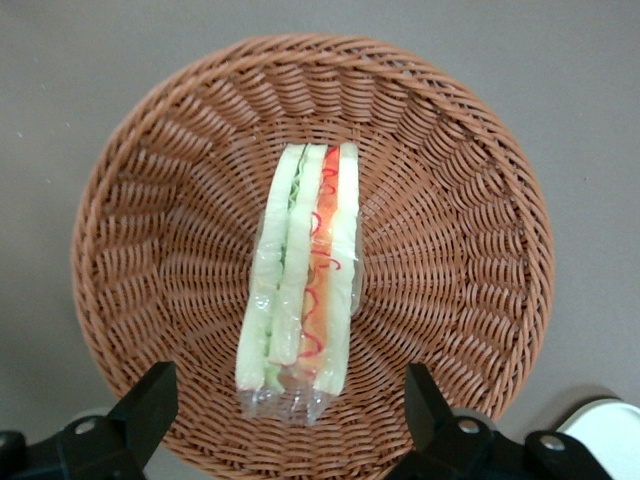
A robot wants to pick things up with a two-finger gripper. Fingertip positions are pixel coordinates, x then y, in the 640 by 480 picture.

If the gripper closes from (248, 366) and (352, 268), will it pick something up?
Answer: No

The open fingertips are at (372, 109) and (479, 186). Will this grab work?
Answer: No

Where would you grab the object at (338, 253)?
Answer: [[219, 311], [377, 298]]

